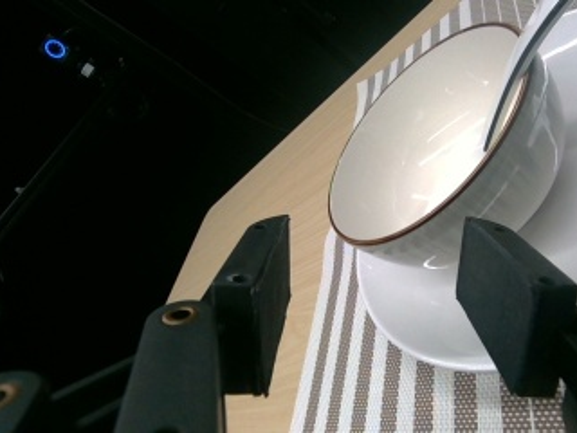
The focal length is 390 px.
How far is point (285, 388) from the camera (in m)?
0.281
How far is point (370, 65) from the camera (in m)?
0.489
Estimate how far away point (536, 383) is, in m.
0.074
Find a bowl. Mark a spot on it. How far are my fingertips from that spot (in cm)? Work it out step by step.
Where the fingertips would meet: at (367, 239), depth ≈ 11.2 cm
Bowl: at (421, 175), depth ≈ 21.6 cm
Forward = object depth − fingertip depth = 21.6 − 11.2 = 10.4 cm
Right of the fingertips ≈ 3.8 cm
Down from the fingertips ≈ -2.9 cm
Distance = √(forward² + right² + down²) = √(10.4² + 3.8² + (-2.9)²) = 11.4 cm
